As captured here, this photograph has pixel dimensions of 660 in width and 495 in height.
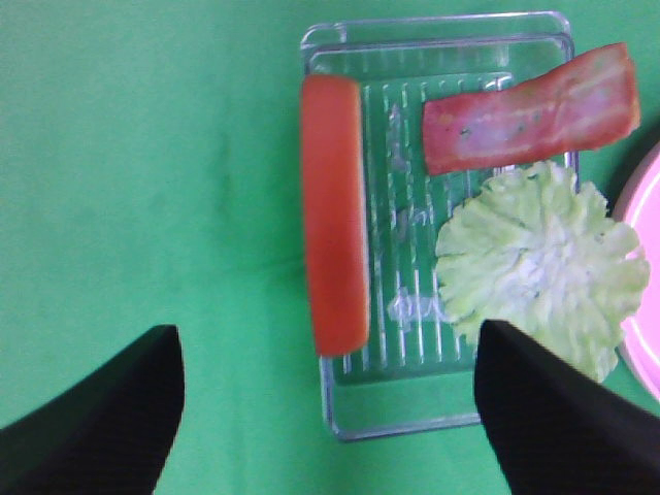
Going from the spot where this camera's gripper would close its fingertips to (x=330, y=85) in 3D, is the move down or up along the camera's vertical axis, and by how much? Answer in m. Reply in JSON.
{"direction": "up", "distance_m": 0.078}

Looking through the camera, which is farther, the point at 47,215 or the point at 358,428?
the point at 358,428

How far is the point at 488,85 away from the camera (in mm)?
299

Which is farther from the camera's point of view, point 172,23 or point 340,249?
point 172,23

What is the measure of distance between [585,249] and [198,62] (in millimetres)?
224

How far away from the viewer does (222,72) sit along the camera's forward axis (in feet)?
0.933

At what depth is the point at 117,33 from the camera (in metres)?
0.278

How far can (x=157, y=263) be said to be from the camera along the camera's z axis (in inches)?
11.22

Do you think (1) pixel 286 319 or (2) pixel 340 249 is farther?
(1) pixel 286 319

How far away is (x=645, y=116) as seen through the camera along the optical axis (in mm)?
309

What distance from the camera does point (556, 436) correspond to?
0.280 ft

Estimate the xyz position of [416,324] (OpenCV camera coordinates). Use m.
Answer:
(0.052, 0.059, 0.300)

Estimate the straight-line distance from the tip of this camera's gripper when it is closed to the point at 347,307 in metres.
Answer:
0.049

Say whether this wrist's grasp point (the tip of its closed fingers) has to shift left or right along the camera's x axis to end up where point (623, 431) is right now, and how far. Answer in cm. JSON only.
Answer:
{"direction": "right", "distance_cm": 4.2}

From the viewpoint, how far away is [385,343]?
299 mm

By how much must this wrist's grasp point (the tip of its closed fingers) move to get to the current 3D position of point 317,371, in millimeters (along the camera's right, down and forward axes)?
(-6, 54, 177)

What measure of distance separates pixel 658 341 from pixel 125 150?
33.0 centimetres

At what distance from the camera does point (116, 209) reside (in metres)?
0.281

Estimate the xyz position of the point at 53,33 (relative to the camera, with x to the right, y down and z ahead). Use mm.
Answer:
(-147, -102, 274)

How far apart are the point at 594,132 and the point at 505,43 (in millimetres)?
64

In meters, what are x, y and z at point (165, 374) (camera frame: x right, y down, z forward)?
(-0.034, 0.031, 0.107)

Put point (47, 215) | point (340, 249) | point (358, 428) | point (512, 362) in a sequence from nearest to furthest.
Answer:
1. point (512, 362)
2. point (340, 249)
3. point (47, 215)
4. point (358, 428)

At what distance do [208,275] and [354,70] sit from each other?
14.3cm

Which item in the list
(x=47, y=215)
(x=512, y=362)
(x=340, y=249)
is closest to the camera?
(x=512, y=362)

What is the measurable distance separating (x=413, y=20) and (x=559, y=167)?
11.7 centimetres

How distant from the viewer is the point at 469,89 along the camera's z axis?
0.978 feet

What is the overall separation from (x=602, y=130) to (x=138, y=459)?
9.06 inches
